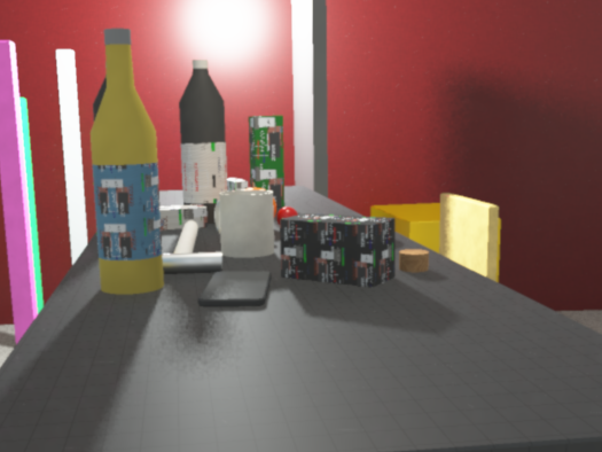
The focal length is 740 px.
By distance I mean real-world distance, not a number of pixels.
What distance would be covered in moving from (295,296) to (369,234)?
114 mm

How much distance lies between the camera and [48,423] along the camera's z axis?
47.9cm

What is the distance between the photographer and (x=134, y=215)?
0.840 metres

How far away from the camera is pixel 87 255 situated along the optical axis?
110.9 cm

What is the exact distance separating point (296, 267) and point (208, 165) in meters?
0.551

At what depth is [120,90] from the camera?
837 millimetres

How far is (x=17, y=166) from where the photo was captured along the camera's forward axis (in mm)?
2486

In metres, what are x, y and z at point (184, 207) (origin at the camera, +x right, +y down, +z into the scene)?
(-0.220, -0.036, 1.380)

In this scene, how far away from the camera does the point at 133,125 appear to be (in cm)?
83.1

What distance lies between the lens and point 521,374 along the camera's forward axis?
22.48 inches

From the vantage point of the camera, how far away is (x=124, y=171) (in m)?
0.830

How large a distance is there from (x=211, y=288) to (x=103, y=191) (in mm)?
167

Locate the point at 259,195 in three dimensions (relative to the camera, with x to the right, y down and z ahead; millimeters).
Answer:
(-60, -44, 1062)

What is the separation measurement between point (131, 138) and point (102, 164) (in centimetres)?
4.5

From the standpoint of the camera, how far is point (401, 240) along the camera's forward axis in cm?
119.8

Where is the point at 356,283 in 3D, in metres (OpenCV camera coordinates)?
(0.065, 0.069, 0.877)

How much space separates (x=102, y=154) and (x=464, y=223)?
6.106ft
